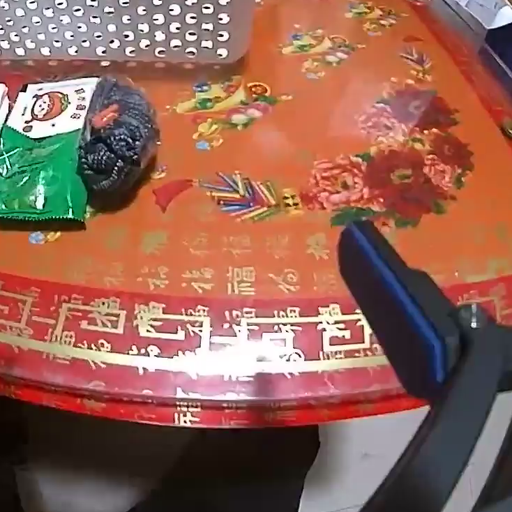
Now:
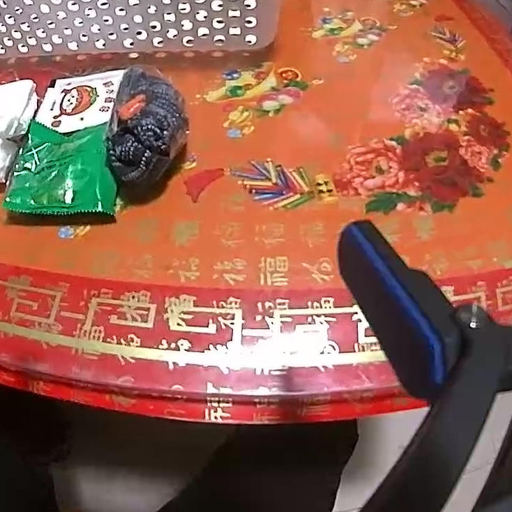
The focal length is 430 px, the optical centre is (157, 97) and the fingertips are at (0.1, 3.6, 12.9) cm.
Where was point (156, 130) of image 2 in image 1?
[129, 140]
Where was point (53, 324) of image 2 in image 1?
[24, 328]
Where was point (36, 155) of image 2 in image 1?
[8, 160]
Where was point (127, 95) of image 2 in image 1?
[100, 105]
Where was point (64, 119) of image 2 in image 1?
[35, 125]
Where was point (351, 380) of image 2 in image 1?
[317, 386]
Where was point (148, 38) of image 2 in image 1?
[120, 47]
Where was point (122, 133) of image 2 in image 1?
[95, 142]
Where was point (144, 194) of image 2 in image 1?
[114, 202]
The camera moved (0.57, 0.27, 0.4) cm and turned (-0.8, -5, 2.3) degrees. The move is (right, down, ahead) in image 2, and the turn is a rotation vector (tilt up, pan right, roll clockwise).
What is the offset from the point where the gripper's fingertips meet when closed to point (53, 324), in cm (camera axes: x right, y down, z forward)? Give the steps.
Same point in image 1: (24, 328)
Lens distortion: too large to triangulate
Estimated depth ≈ 17.8 cm
Right of the camera ≈ -4.9 cm
Down from the camera ≈ 10.7 cm
Offset = (right, down, depth) − fingertips = (-4.9, 10.7, 17.8) − (0.1, 3.6, 12.9) = (-5.0, 7.1, 4.9) cm
Is that point where the fingertips would close? no
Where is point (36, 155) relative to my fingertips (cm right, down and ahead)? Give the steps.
Same point in image 1: (8, 160)
Lens distortion: too large to triangulate
Estimated depth ≈ 25.2 cm
Right of the camera ≈ -7.3 cm
Down from the camera ≈ 3.5 cm
Offset = (right, down, depth) − fingertips = (-7.3, 3.5, 25.2) − (0.1, 3.6, 12.9) = (-7.4, -0.1, 12.3) cm
Is that point where the fingertips would close? no
